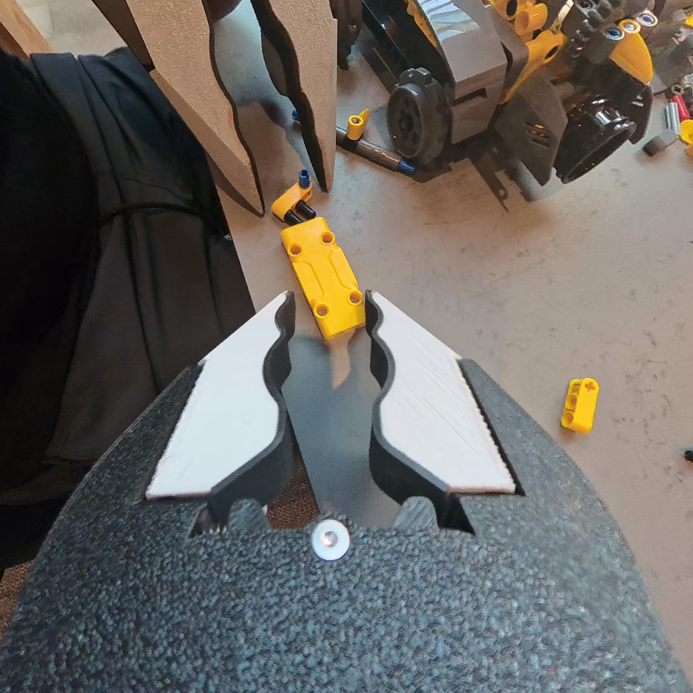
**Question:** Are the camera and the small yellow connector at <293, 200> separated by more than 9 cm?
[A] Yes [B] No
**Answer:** [A]

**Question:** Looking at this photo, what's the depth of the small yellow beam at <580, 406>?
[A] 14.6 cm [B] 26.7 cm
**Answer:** [A]

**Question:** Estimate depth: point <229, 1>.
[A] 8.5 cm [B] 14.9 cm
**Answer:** [B]

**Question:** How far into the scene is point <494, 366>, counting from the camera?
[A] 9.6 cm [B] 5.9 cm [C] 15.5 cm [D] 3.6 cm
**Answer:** [C]

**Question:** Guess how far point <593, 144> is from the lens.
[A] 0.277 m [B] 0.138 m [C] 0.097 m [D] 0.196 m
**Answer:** [B]

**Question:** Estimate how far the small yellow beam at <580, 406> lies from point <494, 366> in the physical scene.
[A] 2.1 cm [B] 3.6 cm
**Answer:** [B]

